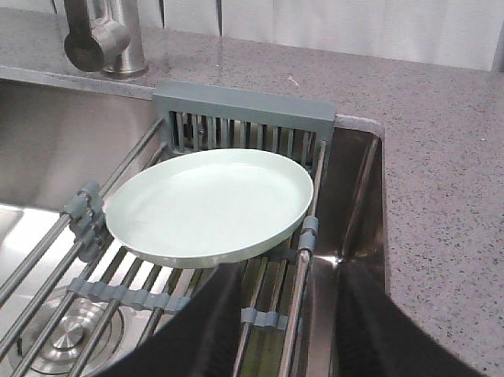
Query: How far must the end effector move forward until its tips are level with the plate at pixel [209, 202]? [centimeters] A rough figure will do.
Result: 30
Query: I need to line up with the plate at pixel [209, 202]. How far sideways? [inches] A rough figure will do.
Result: 3 left
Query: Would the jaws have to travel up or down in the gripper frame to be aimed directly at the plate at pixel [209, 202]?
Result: down
